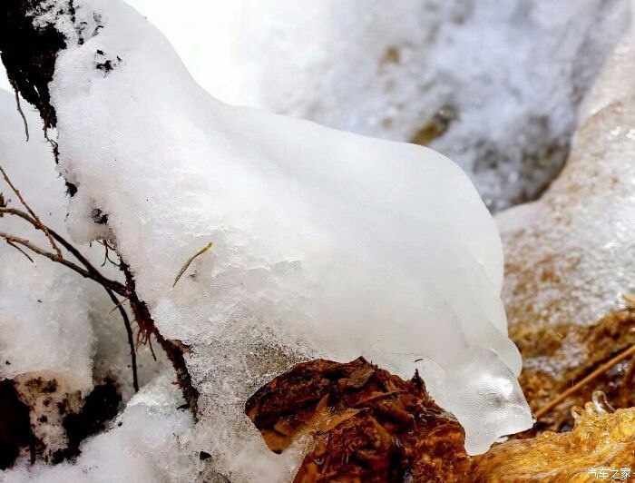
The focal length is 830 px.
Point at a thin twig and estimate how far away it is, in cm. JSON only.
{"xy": [129, 339], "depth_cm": 62.4}
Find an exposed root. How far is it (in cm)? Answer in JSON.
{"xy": [163, 343], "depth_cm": 57.6}
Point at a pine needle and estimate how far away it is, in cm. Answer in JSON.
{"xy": [190, 261], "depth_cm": 53.7}
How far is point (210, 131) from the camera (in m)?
0.556
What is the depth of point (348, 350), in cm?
55.9
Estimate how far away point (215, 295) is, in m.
0.551
